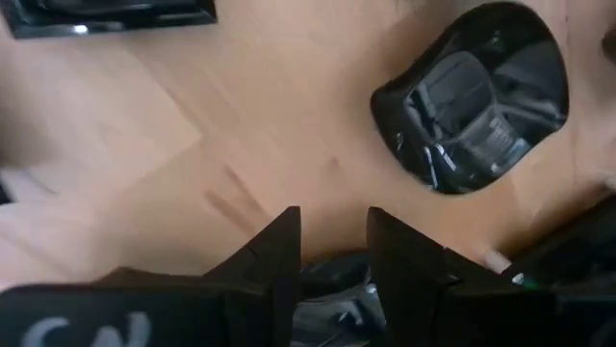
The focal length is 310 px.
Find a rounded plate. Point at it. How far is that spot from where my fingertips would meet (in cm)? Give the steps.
Where the fingertips would meet: pixel (338, 226), depth ~ 10.9 cm
Rounded plate: pixel (472, 96), depth ~ 13.3 cm
Ahead = object depth - fingertip depth = 13.3 - 10.9 = 2.4 cm
Right of the fingertips ~ 6.0 cm
Down from the fingertips ~ -5.1 cm
Total distance = sqrt(ahead**2 + right**2 + down**2) = sqrt(2.4**2 + 6.0**2 + (-5.1)**2) = 8.2 cm
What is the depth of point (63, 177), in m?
0.13
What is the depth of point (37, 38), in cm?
10.3
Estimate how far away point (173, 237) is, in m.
0.16
